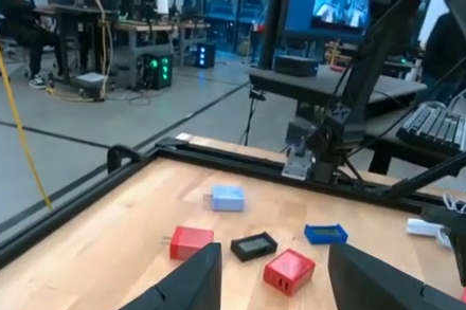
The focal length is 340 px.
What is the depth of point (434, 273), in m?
0.517
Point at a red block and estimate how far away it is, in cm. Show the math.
Pixel: (289, 269)
Endpoints: (277, 288), (299, 253)
Apparent size = sqrt((299 - 277)^2 + (288 - 253)^2) = 41 px
Actual size: about 5.6 cm
Distance from the camera = focal length * actual size / apparent size = 340 * 5.6 / 41 = 46.4 cm
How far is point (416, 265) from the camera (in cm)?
53.0
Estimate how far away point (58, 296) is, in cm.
39.2
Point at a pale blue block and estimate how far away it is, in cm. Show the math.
Pixel: (226, 194)
Endpoints: (212, 198), (244, 198)
Apparent size = 244 - 212 = 32 px
Actual size: about 5.6 cm
Distance from the camera = focal length * actual size / apparent size = 340 * 5.6 / 32 = 59.5 cm
